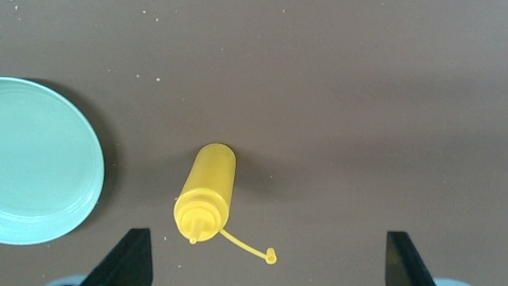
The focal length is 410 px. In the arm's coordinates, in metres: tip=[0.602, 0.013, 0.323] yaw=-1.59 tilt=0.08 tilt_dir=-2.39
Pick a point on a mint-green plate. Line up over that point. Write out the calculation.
Mint-green plate: pixel (30, 153)
Spot straight below the gripper: (273, 96)
Gap right in the image: about -0.285 m
Gap up in the image: about -0.059 m
Image right, in the arm's axes = (cos(yaw), sin(yaw)) = (cos(-1.59), sin(-1.59)) = (-0.019, -1.000)
Image up, in the arm's axes = (-sin(yaw), cos(yaw)) = (1.000, -0.019)
Move = gap right * image right + gap up * image up = -0.285 * (-0.019, -1.000) + (-0.059) * (1.000, -0.019) = (-0.054, 0.286) m
Target = tip + move = (0.602, 0.013) + (-0.054, 0.286) = (0.548, 0.299) m
Distance to move = sqrt((-0.054)^2 + 0.286^2) = 0.291 m
Already lined up (within 0.02 m)? 0.291 >= 0.02, so no
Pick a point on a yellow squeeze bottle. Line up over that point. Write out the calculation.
Yellow squeeze bottle: pixel (202, 206)
Spot straight below the gripper: (273, 96)
Gap right in the image: about -0.063 m
Gap up in the image: about -0.068 m
Image right, in the arm's axes = (cos(yaw), sin(yaw)) = (cos(-1.59), sin(-1.59)) = (-0.019, -1.000)
Image up, in the arm's axes = (-sin(yaw), cos(yaw)) = (1.000, -0.019)
Move = gap right * image right + gap up * image up = -0.063 * (-0.019, -1.000) + (-0.068) * (1.000, -0.019) = (-0.067, 0.064) m
Target = tip + move = (0.602, 0.013) + (-0.067, 0.064) = (0.535, 0.077) m
Distance to move = sqrt((-0.067)^2 + 0.064^2) = 0.093 m
Already lined up (within 0.02 m)? 0.093 >= 0.02, so no
